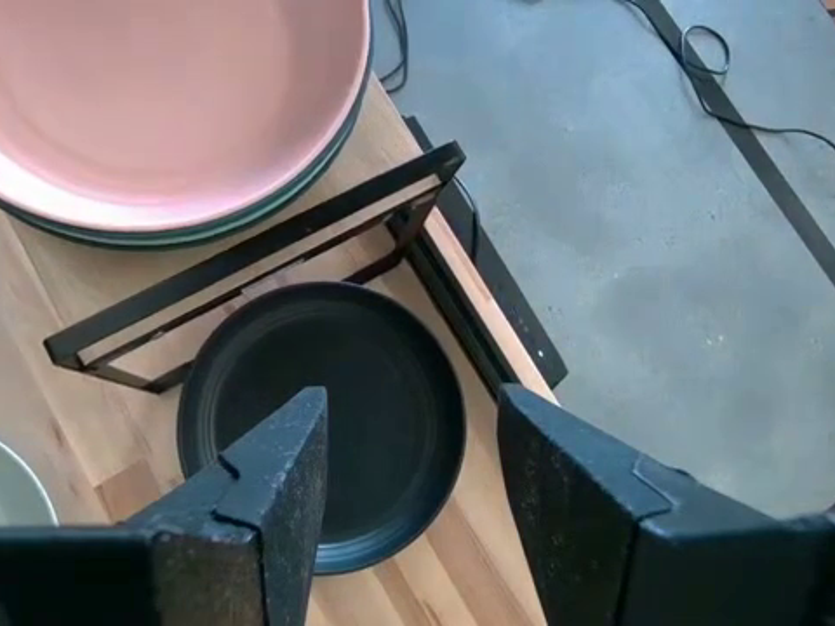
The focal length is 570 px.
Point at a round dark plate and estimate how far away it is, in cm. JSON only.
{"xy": [320, 332], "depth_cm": 41.3}
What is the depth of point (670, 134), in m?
1.526
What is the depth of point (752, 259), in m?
1.488
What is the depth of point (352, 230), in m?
0.274
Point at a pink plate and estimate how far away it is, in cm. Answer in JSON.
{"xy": [131, 113], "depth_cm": 26.8}
